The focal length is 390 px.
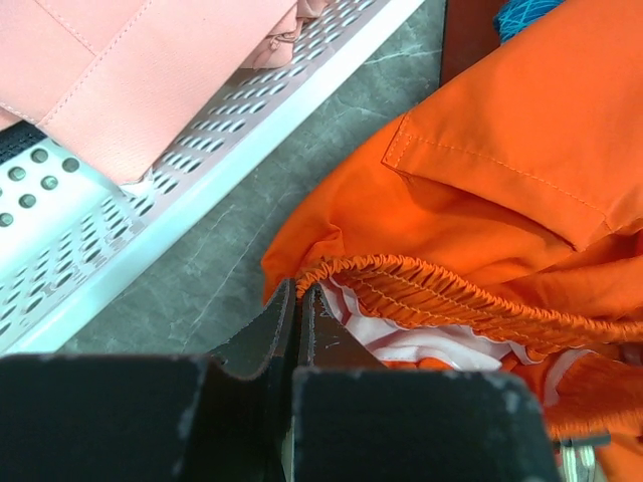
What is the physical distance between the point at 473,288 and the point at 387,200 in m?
0.055

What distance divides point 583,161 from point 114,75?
0.635 ft

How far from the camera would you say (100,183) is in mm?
183

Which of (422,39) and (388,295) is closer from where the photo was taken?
(388,295)

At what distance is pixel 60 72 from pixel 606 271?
0.834ft

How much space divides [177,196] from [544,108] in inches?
6.14

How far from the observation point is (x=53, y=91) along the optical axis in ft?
0.452

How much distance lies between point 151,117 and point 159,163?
0.077ft

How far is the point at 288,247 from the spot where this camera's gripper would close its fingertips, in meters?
0.033

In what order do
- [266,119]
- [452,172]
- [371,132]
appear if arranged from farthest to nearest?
[371,132] → [452,172] → [266,119]

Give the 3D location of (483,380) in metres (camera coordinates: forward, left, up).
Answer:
(0.033, -0.014, -0.011)

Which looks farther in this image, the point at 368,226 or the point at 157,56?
the point at 368,226

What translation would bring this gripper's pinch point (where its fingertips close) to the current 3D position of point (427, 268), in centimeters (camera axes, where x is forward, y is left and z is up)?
(1.0, -4.9, 0.8)

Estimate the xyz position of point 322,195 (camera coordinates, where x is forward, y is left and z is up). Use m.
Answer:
(0.177, -0.001, 0.022)

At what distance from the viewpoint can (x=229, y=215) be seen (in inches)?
8.76

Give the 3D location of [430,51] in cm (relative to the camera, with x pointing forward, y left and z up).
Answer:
(27.5, -7.8, 13.5)

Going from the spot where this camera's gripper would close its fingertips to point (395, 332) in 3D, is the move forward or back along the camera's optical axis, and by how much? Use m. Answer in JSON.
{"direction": "forward", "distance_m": 0.053}

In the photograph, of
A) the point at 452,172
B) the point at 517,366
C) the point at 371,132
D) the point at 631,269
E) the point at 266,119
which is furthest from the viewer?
the point at 371,132

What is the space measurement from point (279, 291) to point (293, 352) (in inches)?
1.68

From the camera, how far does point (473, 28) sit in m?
0.252

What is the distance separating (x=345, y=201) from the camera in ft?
0.593

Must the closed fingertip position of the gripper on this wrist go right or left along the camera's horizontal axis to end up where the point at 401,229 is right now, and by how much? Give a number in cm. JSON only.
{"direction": "right", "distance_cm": 4.4}

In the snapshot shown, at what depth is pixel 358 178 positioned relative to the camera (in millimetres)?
181

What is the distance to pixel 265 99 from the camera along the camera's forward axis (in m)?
0.152

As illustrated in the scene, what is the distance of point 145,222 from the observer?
0.129 m

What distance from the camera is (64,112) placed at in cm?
14.2

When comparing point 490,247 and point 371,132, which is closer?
point 490,247
